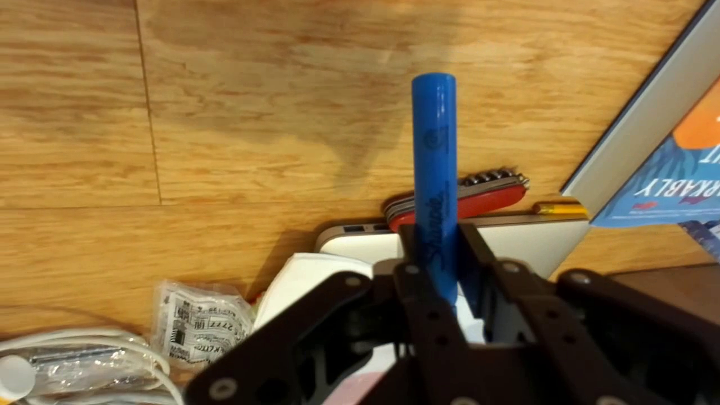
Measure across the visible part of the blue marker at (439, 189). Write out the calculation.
Actual size: about 1.6 cm
Edges: (414, 190), (456, 189)
Size in the image = sqrt((456 - 414)^2 + (190 - 189)^2) = 42 px
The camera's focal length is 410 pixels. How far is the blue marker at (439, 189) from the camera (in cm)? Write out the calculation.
Distance from the camera = focal length * actual size / size in the image = 410 * 1.6 / 42 = 15.6 cm
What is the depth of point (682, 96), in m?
0.22
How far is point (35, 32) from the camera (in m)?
0.14
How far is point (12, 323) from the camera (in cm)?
22.7
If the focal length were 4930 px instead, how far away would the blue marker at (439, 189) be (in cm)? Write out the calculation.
Distance from the camera = focal length * actual size / size in the image = 4930 * 1.6 / 42 = 187.8 cm
